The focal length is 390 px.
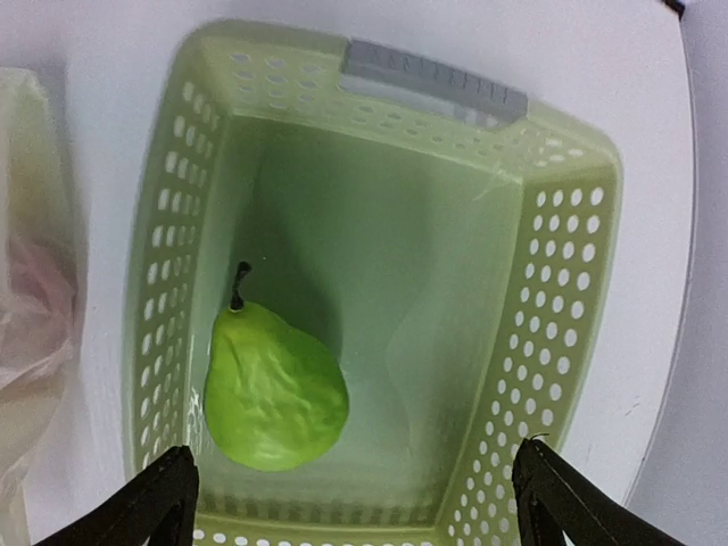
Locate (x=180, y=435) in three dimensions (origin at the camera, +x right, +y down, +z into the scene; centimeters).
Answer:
(-10.7, 9.9, 20.9)

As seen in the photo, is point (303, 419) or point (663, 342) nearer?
point (303, 419)

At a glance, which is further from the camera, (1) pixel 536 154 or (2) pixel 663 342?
(2) pixel 663 342

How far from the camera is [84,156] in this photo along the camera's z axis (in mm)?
190

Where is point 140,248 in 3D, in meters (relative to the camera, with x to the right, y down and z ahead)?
(-0.079, -0.009, 0.128)

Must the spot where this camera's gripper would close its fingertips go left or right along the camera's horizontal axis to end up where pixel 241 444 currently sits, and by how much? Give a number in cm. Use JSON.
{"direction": "left", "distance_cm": 5.0}

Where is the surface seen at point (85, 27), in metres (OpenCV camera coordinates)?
(-0.177, -0.161, 0.178)

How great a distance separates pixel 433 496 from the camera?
251 mm

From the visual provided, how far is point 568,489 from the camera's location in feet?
0.22

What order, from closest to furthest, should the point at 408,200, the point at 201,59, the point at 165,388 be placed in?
the point at 201,59 < the point at 165,388 < the point at 408,200

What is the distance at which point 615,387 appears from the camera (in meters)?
0.28

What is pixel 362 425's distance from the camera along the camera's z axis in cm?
23.4

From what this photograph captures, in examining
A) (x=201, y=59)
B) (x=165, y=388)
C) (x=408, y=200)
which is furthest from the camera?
(x=408, y=200)

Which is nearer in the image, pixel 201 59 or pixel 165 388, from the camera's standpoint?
pixel 201 59

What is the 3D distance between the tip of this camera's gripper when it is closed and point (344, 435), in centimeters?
14.8

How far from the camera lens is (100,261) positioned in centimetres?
19.9

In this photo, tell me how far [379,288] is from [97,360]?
183mm

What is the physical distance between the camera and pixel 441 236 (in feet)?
0.76

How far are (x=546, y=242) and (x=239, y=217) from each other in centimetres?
17.6

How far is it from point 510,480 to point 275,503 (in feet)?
0.50

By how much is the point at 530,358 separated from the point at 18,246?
325mm

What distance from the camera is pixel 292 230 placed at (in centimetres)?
21.5

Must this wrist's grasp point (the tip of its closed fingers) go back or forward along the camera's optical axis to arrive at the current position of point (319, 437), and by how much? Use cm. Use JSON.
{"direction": "forward", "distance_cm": 7.1}

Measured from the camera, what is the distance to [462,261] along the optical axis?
23.4 cm

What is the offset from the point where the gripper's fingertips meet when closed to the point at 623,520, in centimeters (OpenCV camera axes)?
(5.2, -0.5, -4.1)

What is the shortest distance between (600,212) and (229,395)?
19.6 cm

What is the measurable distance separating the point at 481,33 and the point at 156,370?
28.1 centimetres
